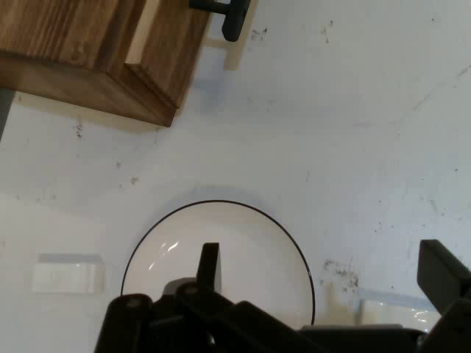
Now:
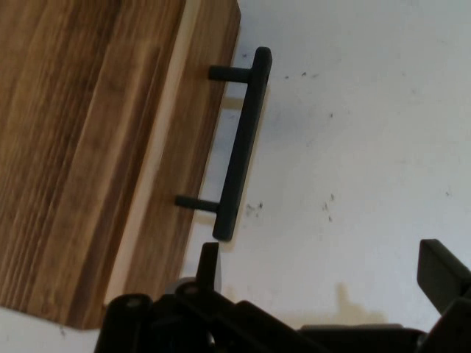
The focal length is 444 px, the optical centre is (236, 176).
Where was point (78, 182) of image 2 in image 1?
out of view
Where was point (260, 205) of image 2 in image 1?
[265, 30]
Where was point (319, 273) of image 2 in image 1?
[312, 86]
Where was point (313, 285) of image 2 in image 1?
[306, 96]
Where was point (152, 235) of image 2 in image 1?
[169, 20]
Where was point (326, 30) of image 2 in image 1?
out of view
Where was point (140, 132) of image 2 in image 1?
out of view
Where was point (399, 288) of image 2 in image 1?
[381, 97]
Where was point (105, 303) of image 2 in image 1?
[126, 61]
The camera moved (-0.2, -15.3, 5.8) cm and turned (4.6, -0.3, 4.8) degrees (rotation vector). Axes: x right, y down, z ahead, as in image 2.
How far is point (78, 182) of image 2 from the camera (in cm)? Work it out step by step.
Same point in image 1: out of view, so can't triangulate
Depth by eye ≈ 34.4 cm
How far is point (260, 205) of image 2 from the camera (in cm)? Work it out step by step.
Same point in image 1: (265, 30)
Lens distortion: small
Without the rotation = (265, 30) rotated by (-4.6, 0.3, -4.8) degrees = (256, 67)
Parallax in y = 67 - 205 = -138 px
Pixels from centre = 67 - 176 = -109 px
Depth = (focal length · move down - pixels from centre · move ahead) / parallax = (444 · (-15.3) - (-109) · 5.8) / (-138) = (-6793.2 - (-632.2)) / (-138) = -6161 / (-138) = 44.6 cm
